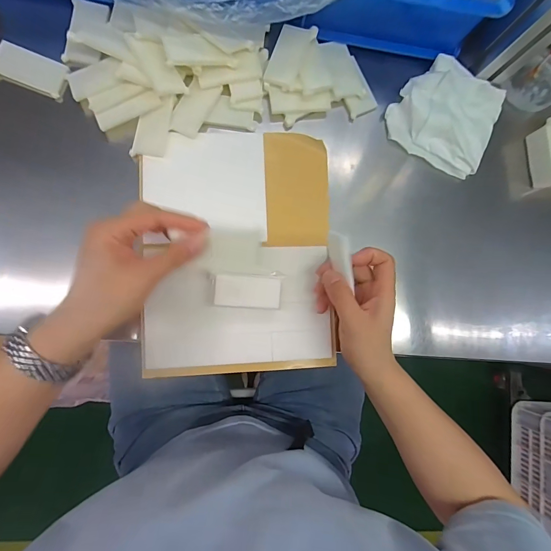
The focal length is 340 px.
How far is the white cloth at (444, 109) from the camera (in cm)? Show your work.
Endpoints: (389, 104), (483, 154)
Actual size ≈ 13.6 cm
Size in the image = √((483 − 389)² + (154 − 104)²) = 106 px
Distance from the camera = focal length × actual size / size in the image = 340 × 13.6 / 106 = 43.6 cm
